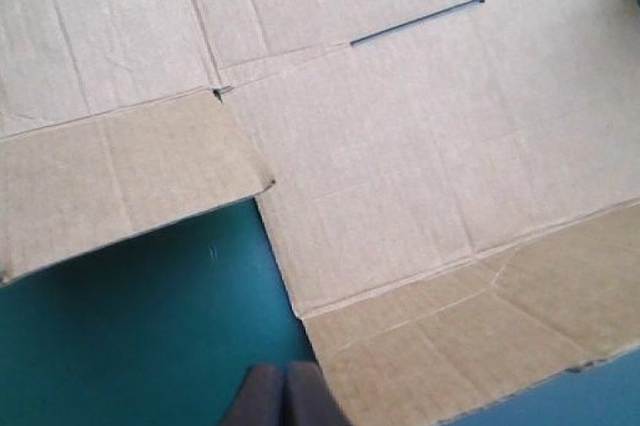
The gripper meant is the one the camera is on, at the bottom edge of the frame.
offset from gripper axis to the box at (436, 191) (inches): 2.5 to the right and 0.2 up
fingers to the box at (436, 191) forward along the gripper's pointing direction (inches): 5.5
